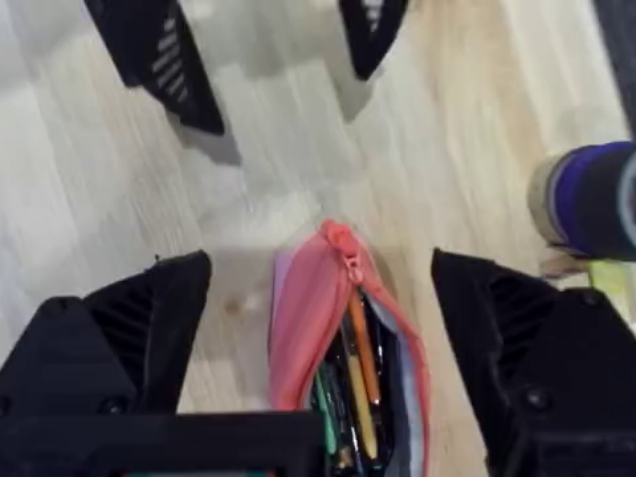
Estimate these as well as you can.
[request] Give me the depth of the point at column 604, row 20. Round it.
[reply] Around 142 centimetres
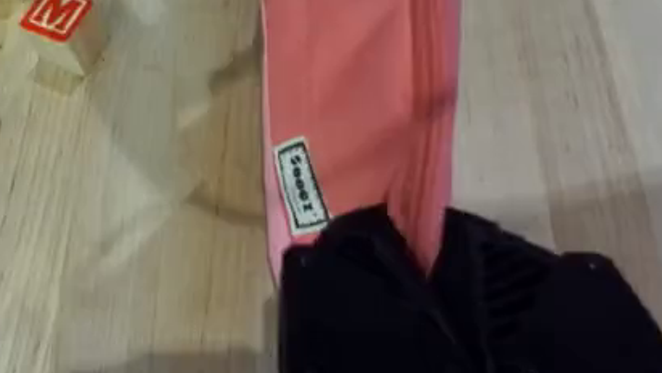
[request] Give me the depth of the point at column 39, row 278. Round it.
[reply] Around 26 centimetres
